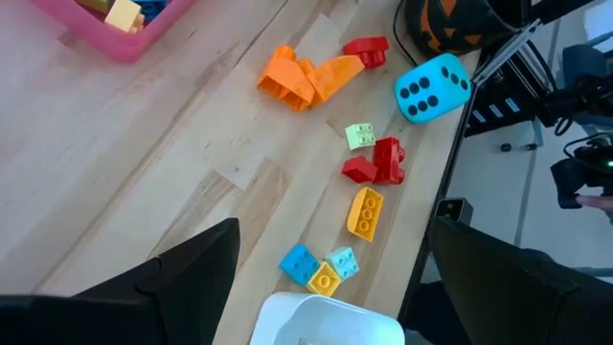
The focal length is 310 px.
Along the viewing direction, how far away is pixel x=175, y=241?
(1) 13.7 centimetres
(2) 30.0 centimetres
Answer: 2
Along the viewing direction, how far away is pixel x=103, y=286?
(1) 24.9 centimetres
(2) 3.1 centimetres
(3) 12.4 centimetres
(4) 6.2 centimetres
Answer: 4
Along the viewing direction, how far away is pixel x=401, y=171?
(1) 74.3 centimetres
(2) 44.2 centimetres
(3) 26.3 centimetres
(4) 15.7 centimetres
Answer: 2
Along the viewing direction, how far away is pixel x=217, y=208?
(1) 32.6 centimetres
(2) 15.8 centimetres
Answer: 1
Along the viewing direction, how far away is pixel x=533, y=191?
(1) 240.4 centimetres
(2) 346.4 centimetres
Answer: 1
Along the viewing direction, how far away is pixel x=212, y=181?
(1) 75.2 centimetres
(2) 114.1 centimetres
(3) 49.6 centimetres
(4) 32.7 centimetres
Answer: 4
